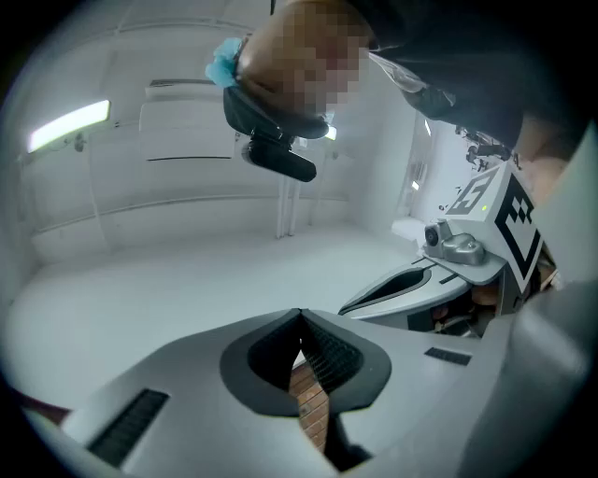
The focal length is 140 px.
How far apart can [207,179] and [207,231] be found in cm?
64.0

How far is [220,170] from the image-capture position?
1.529 m

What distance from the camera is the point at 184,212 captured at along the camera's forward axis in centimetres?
136.2

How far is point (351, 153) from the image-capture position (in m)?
2.472

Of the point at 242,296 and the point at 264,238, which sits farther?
the point at 264,238

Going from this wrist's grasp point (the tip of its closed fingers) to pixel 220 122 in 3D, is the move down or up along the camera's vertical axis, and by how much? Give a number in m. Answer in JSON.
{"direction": "up", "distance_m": 1.107}

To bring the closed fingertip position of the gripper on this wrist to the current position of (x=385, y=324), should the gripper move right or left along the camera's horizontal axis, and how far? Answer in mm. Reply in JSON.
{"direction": "right", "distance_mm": 53}

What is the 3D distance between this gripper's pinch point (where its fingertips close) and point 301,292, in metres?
1.031

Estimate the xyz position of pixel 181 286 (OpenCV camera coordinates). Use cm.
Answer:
(-89.9, 36.4, 88.0)

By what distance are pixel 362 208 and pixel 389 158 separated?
1.105 meters

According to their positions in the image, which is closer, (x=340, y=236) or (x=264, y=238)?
(x=264, y=238)

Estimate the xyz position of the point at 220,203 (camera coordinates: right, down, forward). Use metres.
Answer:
(-0.945, -0.434, 1.579)

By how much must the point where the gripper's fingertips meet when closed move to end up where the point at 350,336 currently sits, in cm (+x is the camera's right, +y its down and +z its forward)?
(1.9, -0.3, -4.8)

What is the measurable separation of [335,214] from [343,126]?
67.08 inches

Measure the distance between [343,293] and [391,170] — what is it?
2.366 meters

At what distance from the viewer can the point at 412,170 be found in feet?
13.580

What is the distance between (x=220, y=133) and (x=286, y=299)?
5.050ft

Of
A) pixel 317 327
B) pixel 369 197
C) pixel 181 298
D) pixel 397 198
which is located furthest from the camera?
pixel 369 197

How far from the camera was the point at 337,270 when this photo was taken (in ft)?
4.616

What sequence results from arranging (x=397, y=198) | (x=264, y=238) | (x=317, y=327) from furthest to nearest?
(x=397, y=198), (x=264, y=238), (x=317, y=327)

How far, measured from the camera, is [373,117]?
2051 mm

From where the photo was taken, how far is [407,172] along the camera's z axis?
1.963 m

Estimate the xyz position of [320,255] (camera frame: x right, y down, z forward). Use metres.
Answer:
(0.254, 0.187, 1.617)

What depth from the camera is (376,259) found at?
67.82 inches

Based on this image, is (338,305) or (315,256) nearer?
(338,305)

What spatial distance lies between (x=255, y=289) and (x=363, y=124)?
130.54 inches

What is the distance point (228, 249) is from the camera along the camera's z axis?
56.37 inches
